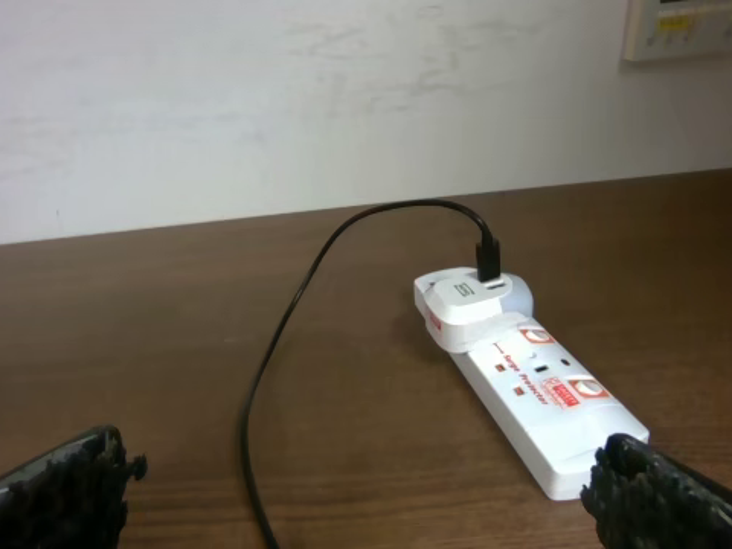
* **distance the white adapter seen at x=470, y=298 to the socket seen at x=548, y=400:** 8 centimetres
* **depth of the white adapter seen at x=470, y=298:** 33 centimetres
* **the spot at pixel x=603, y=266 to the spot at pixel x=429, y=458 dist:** 27 centimetres
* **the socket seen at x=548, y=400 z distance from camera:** 29 centimetres
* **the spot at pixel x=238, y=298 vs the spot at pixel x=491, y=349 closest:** the spot at pixel x=491, y=349
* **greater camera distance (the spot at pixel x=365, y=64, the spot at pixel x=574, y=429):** the spot at pixel x=365, y=64
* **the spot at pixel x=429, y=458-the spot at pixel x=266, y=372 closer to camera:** the spot at pixel x=429, y=458
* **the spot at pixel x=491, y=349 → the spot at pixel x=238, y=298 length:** 25 centimetres
